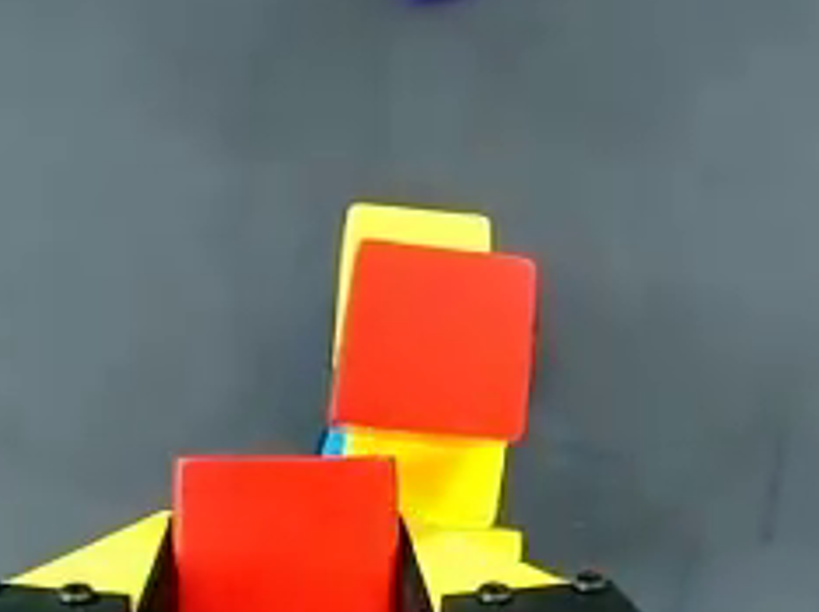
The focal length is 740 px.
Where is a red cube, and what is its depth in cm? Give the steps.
Position in the image: (435, 351)
Edges: (344, 332), (529, 350)
Span in the image = √((529 − 344)² + (350 − 332)²) = 186 px
Actual span ≈ 2.9 cm
Distance from the camera = focal length × actual span ÷ span in the image = 740 × 2.9 ÷ 186 = 11.5 cm
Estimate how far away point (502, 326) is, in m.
0.11
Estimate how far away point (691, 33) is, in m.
0.27
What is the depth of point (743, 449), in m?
0.22
